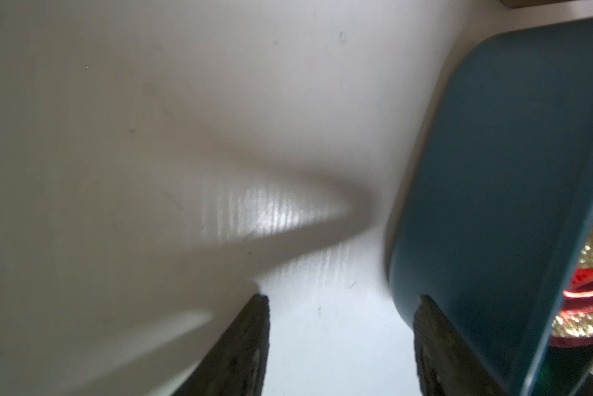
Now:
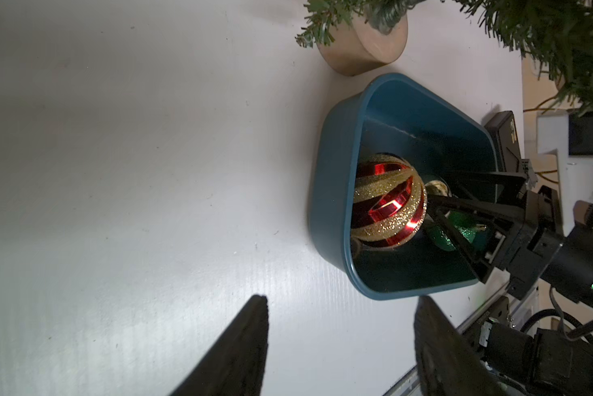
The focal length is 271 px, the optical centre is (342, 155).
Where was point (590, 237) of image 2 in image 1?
moved
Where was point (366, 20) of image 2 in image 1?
out of view
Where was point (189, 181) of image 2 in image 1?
[208, 209]
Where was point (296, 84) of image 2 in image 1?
[433, 10]
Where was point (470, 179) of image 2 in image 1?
out of view
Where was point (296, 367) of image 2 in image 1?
out of view
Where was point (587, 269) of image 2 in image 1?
out of view
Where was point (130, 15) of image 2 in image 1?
out of view
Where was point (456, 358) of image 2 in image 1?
on the gripper
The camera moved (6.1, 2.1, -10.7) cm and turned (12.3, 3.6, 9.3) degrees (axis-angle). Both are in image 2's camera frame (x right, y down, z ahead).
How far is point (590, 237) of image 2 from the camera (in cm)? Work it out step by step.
In image 1: it moved, so can't triangulate
Depth by eye: about 23.3 cm
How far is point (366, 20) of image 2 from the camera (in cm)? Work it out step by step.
In image 1: out of view, so can't triangulate
Depth by eye: about 21.5 cm
